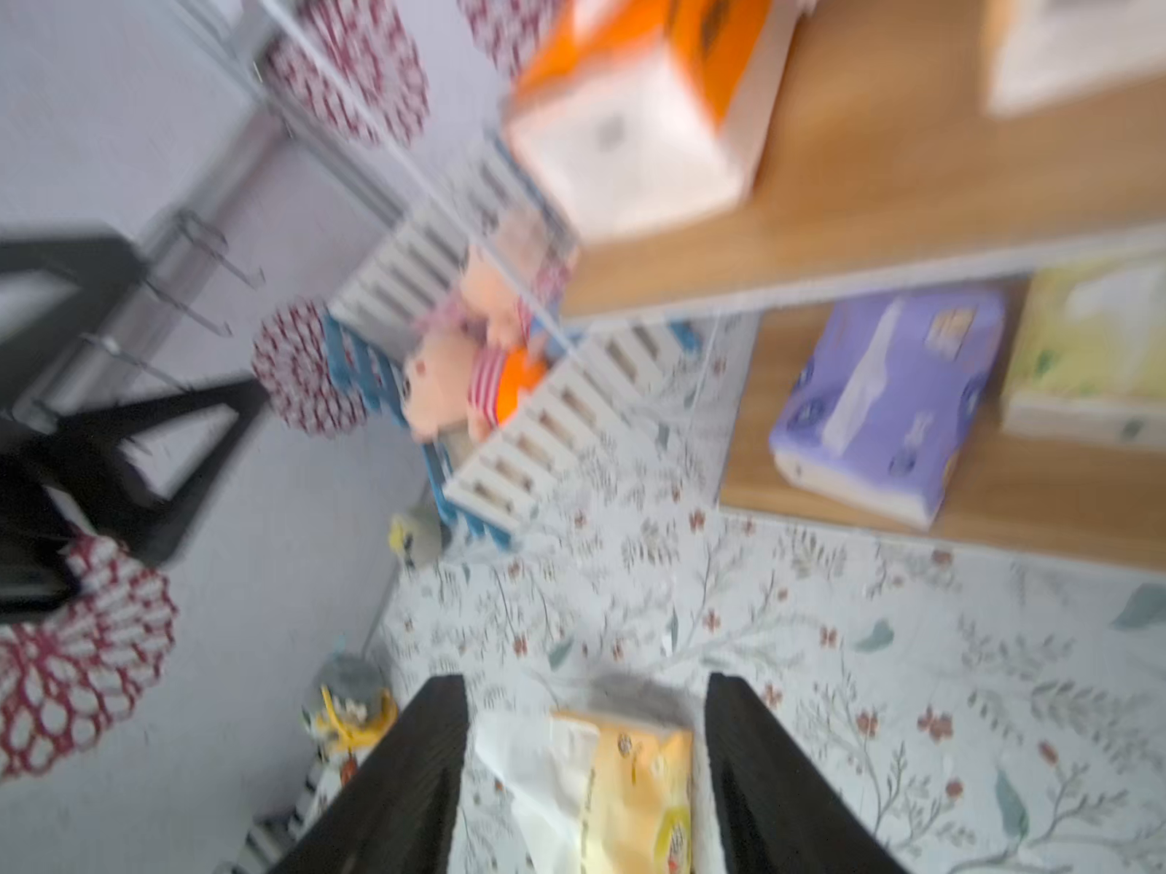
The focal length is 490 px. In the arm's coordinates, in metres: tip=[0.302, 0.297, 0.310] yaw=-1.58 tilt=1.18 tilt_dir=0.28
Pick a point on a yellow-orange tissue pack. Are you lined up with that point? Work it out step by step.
Yellow-orange tissue pack: pixel (597, 775)
Spot straight below the gripper: (868, 781)
Gap right in the picture ≈ -0.150 m
Gap up in the picture ≈ 0.003 m
Picture right, in the arm's axes = (cos(yaw), sin(yaw)) = (cos(-1.58), sin(-1.58)) = (-0.009, -1.000)
Picture up, in the arm's axes = (-sin(yaw), cos(yaw)) = (1.000, -0.009)
Move = gap right * picture right + gap up * picture up = -0.150 * (-0.009, -1.000) + 0.003 * (1.000, -0.009) = (0.004, 0.150) m
Target = tip + move = (0.302, 0.297) + (0.004, 0.150) = (0.306, 0.447) m
Length of the move = sqrt(0.004^2 + 0.150^2) = 0.150 m
Lined up (within 0.02 m)? 0.150 >= 0.02, so no
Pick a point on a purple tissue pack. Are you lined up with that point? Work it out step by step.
Purple tissue pack: pixel (869, 435)
Spot straight below the gripper: (868, 781)
Gap right in the picture ≈ 0.063 m
Gap up in the picture ≈ 0.174 m
Picture right, in the arm's axes = (cos(yaw), sin(yaw)) = (cos(-1.58), sin(-1.58)) = (-0.009, -1.000)
Picture up, in the arm's axes = (-sin(yaw), cos(yaw)) = (1.000, -0.009)
Move = gap right * picture right + gap up * picture up = 0.063 * (-0.009, -1.000) + 0.174 * (1.000, -0.009) = (0.173, -0.065) m
Target = tip + move = (0.302, 0.297) + (0.173, -0.065) = (0.475, 0.232) m
Length of the move = sqrt(0.173^2 + (-0.065)^2) = 0.185 m
Lined up (within 0.02 m)? 0.185 >= 0.02, so no
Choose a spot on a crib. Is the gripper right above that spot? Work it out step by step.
Crib: pixel (490, 481)
Spot straight below the gripper: (868, 781)
Gap right in the picture ≈ -0.272 m
Gap up in the picture ≈ 0.242 m
Picture right, in the arm's axes = (cos(yaw), sin(yaw)) = (cos(-1.58), sin(-1.58)) = (-0.009, -1.000)
Picture up, in the arm's axes = (-sin(yaw), cos(yaw)) = (1.000, -0.009)
Move = gap right * picture right + gap up * picture up = -0.272 * (-0.009, -1.000) + 0.242 * (1.000, -0.009) = (0.244, 0.270) m
Target = tip + move = (0.302, 0.297) + (0.244, 0.270) = (0.546, 0.567) m
Length of the move = sqrt(0.244^2 + 0.270^2) = 0.364 m
Lined up (within 0.02 m)? 0.364 >= 0.02, so no
